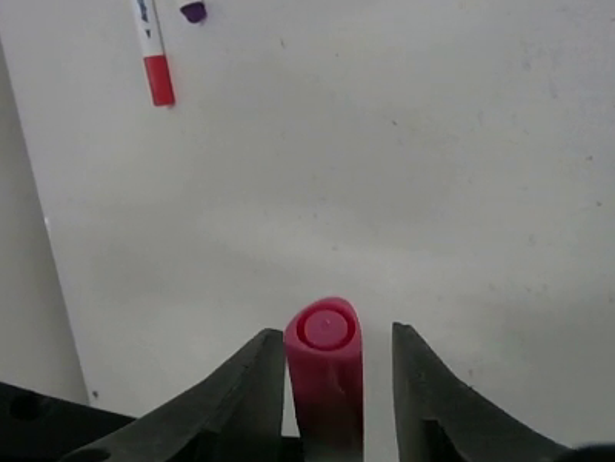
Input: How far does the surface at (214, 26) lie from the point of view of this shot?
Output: That's 0.34 meters.
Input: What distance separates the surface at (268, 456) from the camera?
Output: That's 0.09 meters.
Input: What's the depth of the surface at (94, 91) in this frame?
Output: That's 0.49 meters.
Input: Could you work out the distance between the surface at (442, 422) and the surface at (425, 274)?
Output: roughly 0.18 meters
